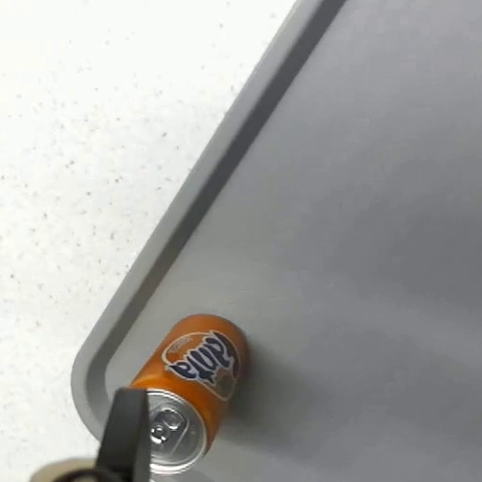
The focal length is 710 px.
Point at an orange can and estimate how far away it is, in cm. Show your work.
Location: (189, 375)
Edge pixels: (139, 372), (225, 412)
Size in pixels = √((225 − 139)² + (412 − 372)²) = 95 px
Actual size ≈ 5.4 cm
Depth = focal length × actual size ÷ size in pixels = 710 × 5.4 ÷ 95 = 40.4 cm
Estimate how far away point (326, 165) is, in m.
0.42
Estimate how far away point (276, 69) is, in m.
0.39
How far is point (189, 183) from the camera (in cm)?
43.3
